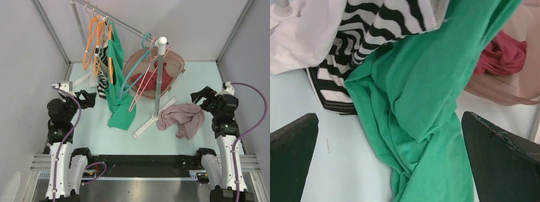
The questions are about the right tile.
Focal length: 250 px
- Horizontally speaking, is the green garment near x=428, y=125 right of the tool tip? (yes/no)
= Yes
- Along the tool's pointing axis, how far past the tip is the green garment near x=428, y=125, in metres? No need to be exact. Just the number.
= 0.10
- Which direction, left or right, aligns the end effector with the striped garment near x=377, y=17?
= left
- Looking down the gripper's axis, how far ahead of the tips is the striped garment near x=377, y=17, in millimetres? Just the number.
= 166
